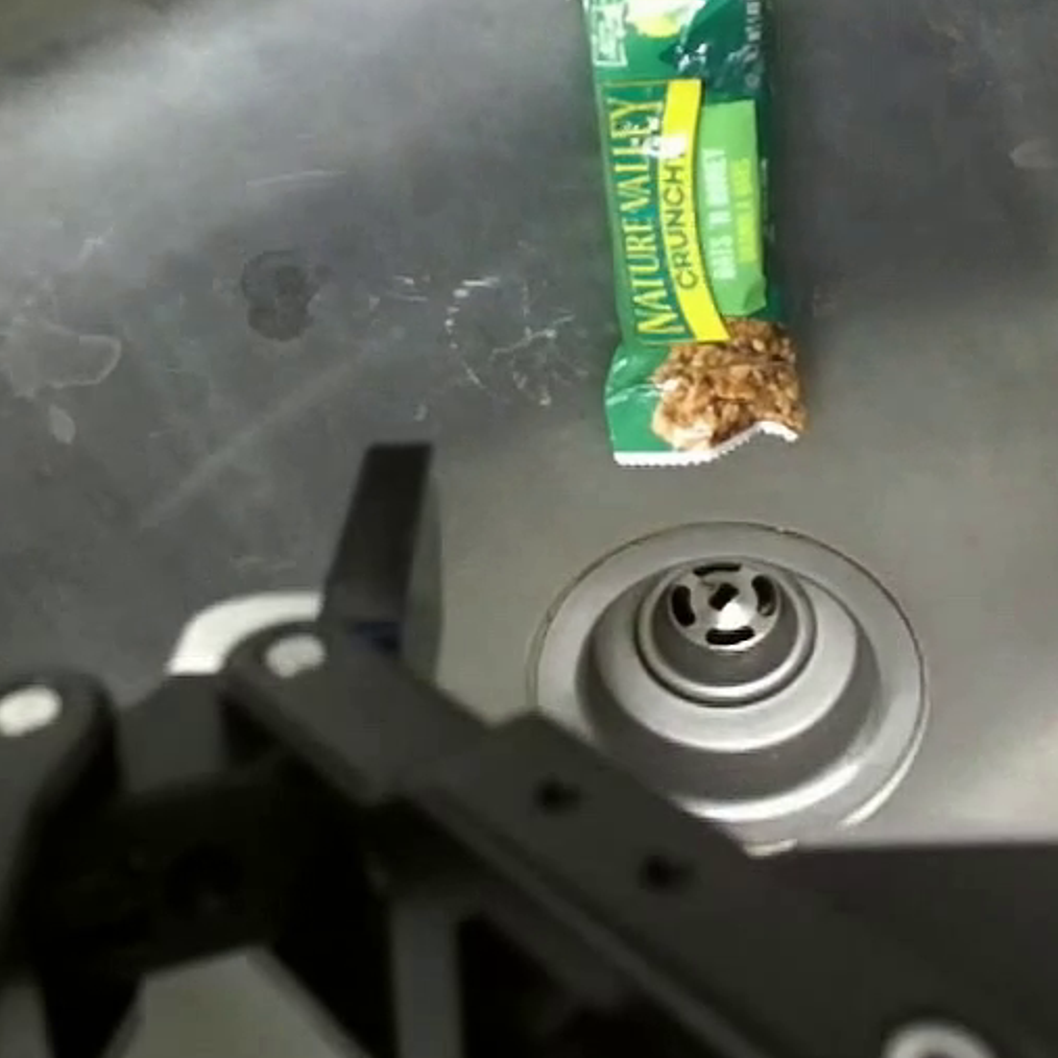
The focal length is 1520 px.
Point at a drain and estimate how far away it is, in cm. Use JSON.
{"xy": [727, 647], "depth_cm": 46.4}
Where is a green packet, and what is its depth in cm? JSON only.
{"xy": [700, 393], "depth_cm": 38.5}
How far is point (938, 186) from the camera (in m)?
0.380
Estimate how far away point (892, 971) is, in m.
0.074
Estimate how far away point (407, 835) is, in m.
0.093
